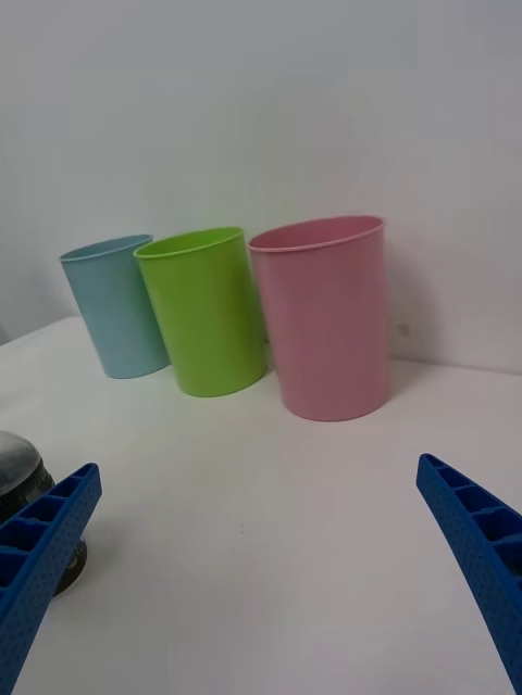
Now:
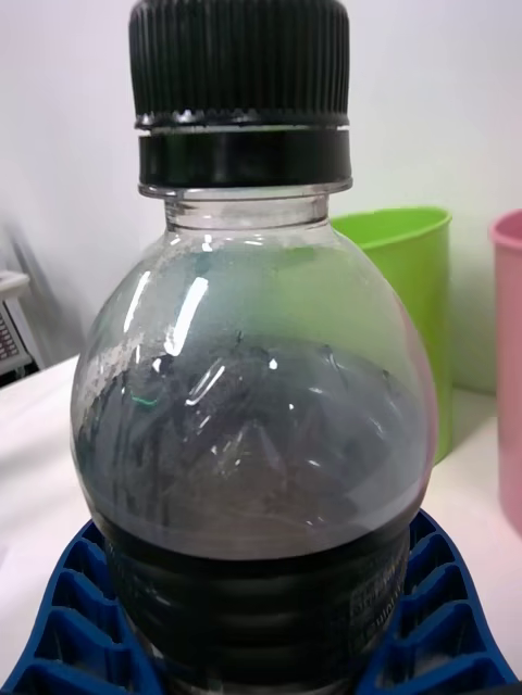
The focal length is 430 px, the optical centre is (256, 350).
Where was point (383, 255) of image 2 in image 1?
[199, 253]
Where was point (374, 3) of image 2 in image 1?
[200, 101]
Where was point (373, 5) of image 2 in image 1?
[199, 102]
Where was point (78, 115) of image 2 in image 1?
out of view
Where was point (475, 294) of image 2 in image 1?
hidden
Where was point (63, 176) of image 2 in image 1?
out of view
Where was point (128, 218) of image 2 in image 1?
[31, 228]
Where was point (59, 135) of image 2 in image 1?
out of view
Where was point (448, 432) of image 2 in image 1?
[259, 363]
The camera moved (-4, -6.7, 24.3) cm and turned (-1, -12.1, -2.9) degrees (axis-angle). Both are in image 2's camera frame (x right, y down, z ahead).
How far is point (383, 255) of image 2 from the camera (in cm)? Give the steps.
Match in image 1: (199, 253)
Lens distortion: small
Without the rotation = (199, 253) rotated by (1, 12.1, 2.9) degrees = (295, 245)
Disparity in x = 295 − 383 = -88 px
Pixels from centre = 295 − 256 = 39 px
Depth = (focal length × move right − pixels from centre × move ahead) / disparity = (430 × (-4) − 39 × 24.3) / (-88) = (-1720 − 947.7) / (-88) = -2667.7 / (-88) = 30.3 cm
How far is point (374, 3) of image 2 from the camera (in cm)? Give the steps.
Match in image 1: (200, 101)
Lens distortion: too large to triangulate
Estimated depth ≈ 39.5 cm
